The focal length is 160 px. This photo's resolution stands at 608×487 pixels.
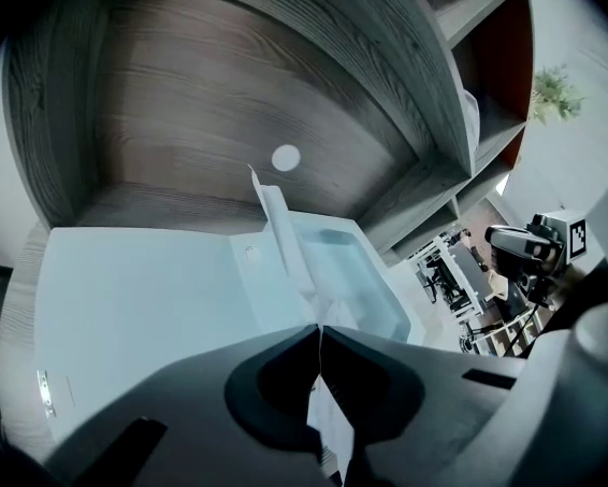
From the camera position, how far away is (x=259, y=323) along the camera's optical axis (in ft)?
0.62

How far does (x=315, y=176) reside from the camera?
1.035ft

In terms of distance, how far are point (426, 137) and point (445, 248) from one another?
2377 mm

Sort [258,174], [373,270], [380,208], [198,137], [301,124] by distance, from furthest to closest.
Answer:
[380,208]
[373,270]
[258,174]
[301,124]
[198,137]

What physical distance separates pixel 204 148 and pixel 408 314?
0.46 metres

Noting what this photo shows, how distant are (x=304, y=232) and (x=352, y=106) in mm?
235

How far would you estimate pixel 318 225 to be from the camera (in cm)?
29.0

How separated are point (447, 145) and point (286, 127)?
32.5 centimetres

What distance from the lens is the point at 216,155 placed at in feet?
0.72

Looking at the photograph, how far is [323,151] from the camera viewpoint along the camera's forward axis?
0.27 m

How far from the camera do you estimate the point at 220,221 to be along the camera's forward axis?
257 millimetres

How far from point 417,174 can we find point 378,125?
187mm

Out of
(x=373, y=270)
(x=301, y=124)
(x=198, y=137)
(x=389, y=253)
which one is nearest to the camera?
(x=198, y=137)

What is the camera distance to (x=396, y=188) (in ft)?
1.28

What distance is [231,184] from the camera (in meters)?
0.27

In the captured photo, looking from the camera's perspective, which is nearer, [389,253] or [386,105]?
[386,105]

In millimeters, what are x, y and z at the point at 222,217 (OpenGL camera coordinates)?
(-139, 44, -264)

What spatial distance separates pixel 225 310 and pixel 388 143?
1.346 ft

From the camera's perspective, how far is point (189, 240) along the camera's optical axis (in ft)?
0.65

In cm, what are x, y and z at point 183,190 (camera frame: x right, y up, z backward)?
(-21.0, 9.2, -24.4)

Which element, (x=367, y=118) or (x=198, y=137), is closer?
(x=198, y=137)

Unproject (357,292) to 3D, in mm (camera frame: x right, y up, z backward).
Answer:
(110, -103, -317)
